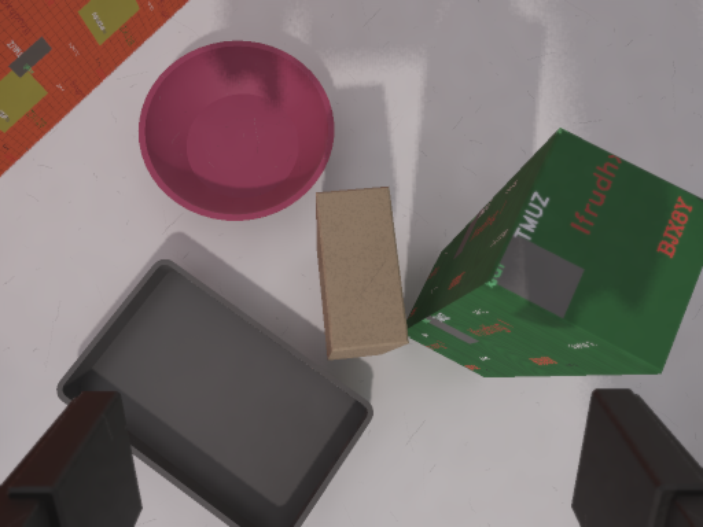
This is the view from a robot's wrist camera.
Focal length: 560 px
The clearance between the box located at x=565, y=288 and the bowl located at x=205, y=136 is 7cm.
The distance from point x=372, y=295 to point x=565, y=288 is 7cm.
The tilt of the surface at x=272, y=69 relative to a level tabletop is 55 degrees.
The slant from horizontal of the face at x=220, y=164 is 0 degrees.
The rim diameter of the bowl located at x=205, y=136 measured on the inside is 9cm.
